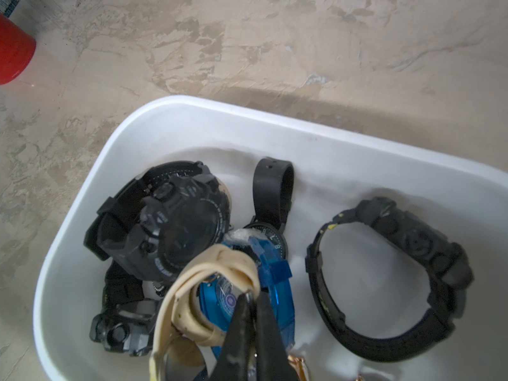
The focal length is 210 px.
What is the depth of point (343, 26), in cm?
20.9
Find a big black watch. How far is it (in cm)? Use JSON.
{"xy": [440, 256], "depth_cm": 9.8}
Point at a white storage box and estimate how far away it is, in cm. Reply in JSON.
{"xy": [491, 213], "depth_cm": 9.5}
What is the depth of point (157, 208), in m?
0.10
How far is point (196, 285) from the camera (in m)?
0.11
